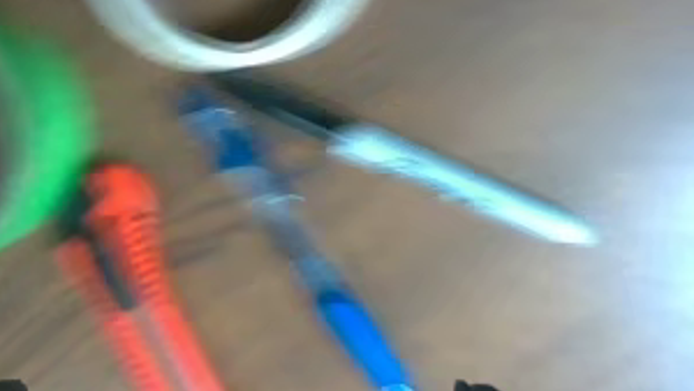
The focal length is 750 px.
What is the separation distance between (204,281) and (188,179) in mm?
39

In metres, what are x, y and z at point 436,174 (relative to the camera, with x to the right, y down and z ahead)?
(0.030, -0.008, 0.268)

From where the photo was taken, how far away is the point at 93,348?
0.28 m

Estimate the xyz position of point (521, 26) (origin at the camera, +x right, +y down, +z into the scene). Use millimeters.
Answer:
(58, -57, 260)

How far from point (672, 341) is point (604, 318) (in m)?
0.02

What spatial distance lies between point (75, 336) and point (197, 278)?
5.4 cm

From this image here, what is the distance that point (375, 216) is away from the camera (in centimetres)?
27.3

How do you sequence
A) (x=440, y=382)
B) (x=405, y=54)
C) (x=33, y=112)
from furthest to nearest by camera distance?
1. (x=440, y=382)
2. (x=405, y=54)
3. (x=33, y=112)

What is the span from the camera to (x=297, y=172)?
0.27 m

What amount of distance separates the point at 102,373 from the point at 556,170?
18.3 centimetres

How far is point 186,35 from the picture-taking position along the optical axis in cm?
24.7

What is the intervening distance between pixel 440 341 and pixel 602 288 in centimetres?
5.9

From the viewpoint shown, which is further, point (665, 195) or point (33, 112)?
point (665, 195)

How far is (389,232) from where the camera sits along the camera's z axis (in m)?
0.27

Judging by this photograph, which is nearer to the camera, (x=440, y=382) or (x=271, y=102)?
(x=271, y=102)

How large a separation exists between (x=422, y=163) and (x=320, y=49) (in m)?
0.05

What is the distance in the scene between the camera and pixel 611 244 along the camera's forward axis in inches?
10.82

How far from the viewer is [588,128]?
267 millimetres

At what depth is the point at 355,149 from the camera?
0.26 metres

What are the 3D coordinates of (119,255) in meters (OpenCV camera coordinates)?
(-0.083, 0.022, 0.267)

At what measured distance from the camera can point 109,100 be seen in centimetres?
26.4

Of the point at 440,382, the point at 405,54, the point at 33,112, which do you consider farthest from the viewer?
the point at 440,382

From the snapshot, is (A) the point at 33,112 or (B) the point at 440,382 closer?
(A) the point at 33,112
